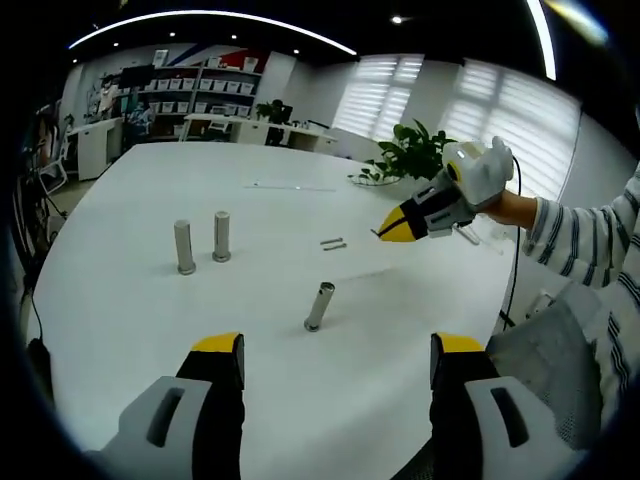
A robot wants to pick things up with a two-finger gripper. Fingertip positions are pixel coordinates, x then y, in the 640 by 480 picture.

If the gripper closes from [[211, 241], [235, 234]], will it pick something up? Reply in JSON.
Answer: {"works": true}

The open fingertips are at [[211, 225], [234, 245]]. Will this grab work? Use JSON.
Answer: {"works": true}

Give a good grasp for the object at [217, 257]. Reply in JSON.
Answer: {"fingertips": [[203, 243], [238, 228]]}

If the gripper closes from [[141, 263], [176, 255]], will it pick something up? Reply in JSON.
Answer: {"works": false, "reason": "finger_hits_object"}

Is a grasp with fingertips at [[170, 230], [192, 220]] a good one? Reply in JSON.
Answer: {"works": false, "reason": "misses"}

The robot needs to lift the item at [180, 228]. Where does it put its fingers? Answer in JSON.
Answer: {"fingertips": [[168, 248], [199, 244]]}

